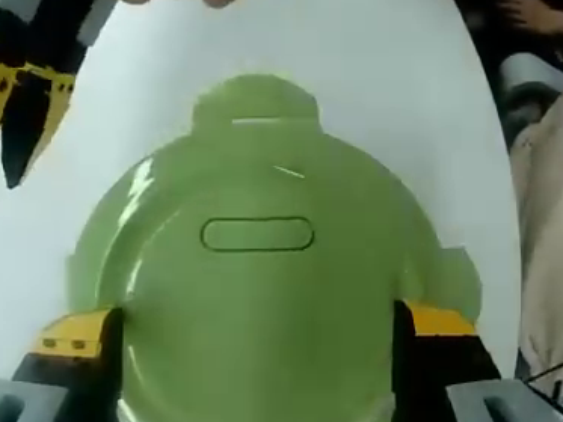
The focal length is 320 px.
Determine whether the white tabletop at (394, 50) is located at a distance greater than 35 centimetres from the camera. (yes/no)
no

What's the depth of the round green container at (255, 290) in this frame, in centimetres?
11.6 centimetres

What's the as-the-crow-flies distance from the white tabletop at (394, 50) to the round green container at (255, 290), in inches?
8.6 inches

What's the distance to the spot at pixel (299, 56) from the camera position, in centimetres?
21.6 centimetres

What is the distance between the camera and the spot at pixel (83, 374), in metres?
0.069 metres

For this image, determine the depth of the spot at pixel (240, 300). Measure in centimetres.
11.5 centimetres

